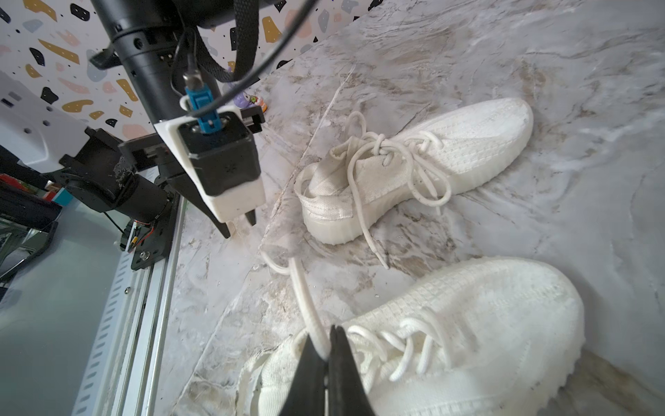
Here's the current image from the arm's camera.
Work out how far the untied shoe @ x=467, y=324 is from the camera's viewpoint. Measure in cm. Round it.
The depth is 15 cm.
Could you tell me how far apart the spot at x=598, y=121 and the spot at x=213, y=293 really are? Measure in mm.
Around 439 mm, point to point.
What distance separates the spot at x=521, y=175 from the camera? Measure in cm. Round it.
Looks like 22 cm.
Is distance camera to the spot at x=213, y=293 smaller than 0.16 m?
nope
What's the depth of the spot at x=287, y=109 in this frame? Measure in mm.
I'd estimate 433 mm.
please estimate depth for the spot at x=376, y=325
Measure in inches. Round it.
Roughly 6 in.
